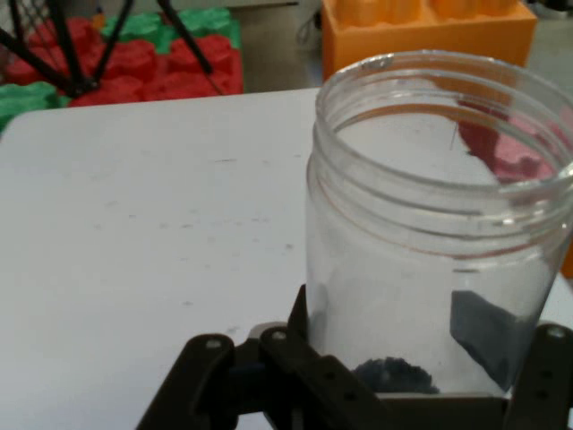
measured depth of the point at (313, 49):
211.5 cm
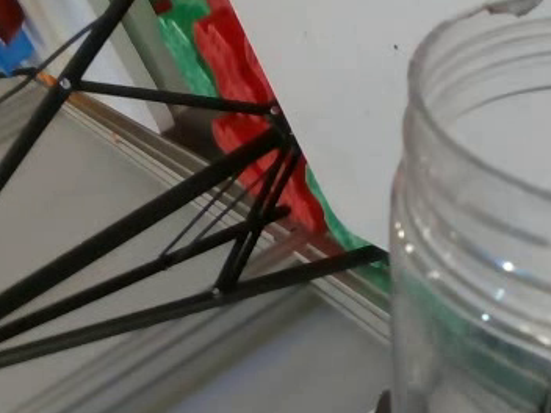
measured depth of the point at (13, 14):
181.0 cm
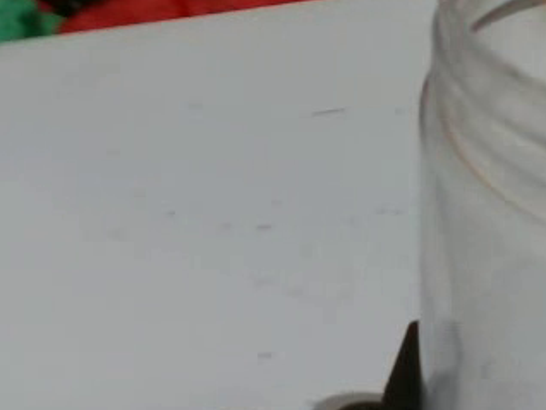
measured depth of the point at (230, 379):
55.5 cm
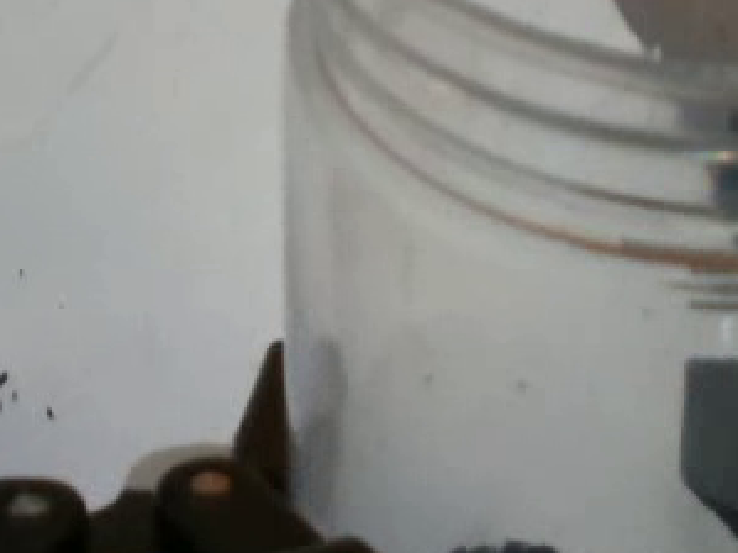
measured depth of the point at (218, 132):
34.6 cm
